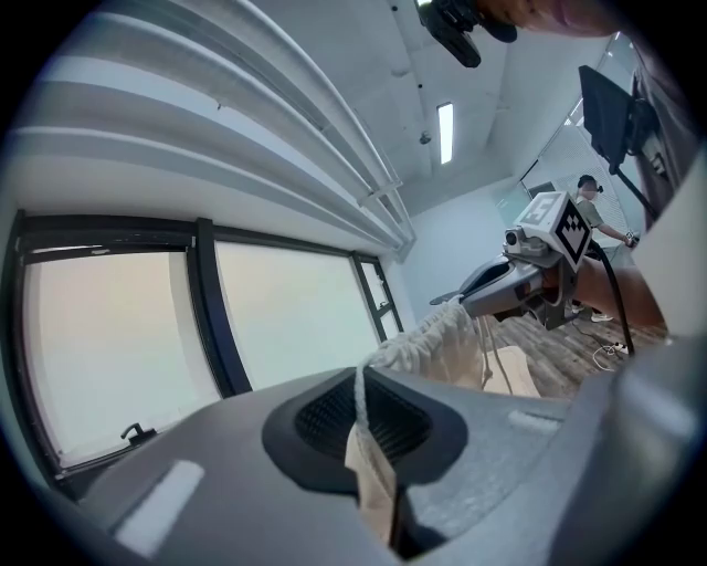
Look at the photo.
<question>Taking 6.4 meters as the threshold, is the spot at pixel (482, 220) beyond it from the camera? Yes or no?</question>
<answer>no</answer>
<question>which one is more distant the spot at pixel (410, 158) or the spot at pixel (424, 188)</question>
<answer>the spot at pixel (424, 188)</answer>
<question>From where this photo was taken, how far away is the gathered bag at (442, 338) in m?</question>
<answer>about 0.15 meters</answer>
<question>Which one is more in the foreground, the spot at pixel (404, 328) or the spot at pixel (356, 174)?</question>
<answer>the spot at pixel (356, 174)</answer>
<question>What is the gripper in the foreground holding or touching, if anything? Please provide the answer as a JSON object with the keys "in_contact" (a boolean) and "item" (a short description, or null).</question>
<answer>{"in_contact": true, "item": "a pale drawstring cord attached to a gathered cream fabric bag"}</answer>
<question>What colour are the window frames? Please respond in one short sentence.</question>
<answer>The window frames are black.</answer>
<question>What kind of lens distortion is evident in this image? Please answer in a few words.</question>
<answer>Strong fisheye distortion with dark corners.</answer>
